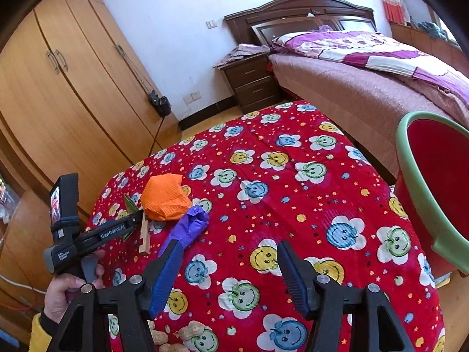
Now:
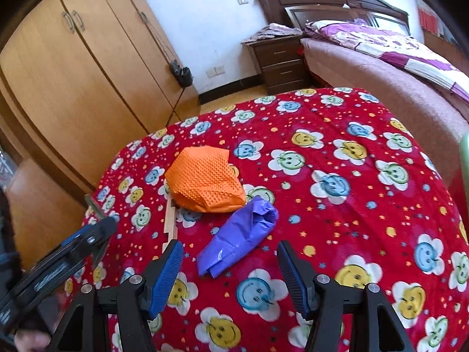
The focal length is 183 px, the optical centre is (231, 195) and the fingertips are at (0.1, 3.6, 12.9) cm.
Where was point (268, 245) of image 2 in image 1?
[205, 238]
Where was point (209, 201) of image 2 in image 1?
[166, 212]
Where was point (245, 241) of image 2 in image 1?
[186, 235]
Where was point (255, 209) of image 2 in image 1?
[189, 212]
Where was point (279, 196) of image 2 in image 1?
[215, 203]
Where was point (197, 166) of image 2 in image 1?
[159, 189]
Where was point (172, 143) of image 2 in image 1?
[147, 172]
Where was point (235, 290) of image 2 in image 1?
[184, 270]
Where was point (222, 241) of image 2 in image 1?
[172, 237]
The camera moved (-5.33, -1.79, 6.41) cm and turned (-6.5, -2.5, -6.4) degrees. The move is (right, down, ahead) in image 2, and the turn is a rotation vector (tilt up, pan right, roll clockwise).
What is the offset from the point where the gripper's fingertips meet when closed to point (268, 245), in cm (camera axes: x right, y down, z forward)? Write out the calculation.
In image 1: (205, 238)
Lens distortion: small
Without the rotation = (205, 238) rotated by (6.5, 2.5, 6.4) degrees = (210, 214)
Shift in x = 210 - 268 = -58 px
Pixels from centre = 210 - 231 = -21 px
Depth = (focal length * move right - pixels from centre * move ahead) / shift = (183 * (-5.33) - (-21) * 6.41) / (-58) = (-975.39 - (-134.61)) / (-58) = -840.78 / (-58) = 14.5 cm
Right of the camera ≈ 3.0 cm
Down from the camera ≈ 4.1 cm
Offset = (right, down, depth) - fingertips = (3.0, 4.1, 14.5) - (0.1, 3.6, 12.9) = (2.9, 0.5, 1.6) cm
Between the fingers? maybe
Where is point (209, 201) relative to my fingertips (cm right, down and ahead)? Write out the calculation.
In image 1: (166, 212)
Lens distortion: too large to triangulate
Depth by eye ≈ 16.0 cm
Right of the camera = (x - centre x) * depth / focal length = (209 - 231) * 16.0 / 183 = -1.9 cm
Down from the camera = (y - centre y) * depth / focal length = (201 - 195) * 16.0 / 183 = 0.5 cm
Offset = (right, down, depth) - fingertips = (-1.9, 0.5, 16.0) - (0.1, 3.6, 12.9) = (-2.0, -3.1, 3.1) cm
Between the fingers? no
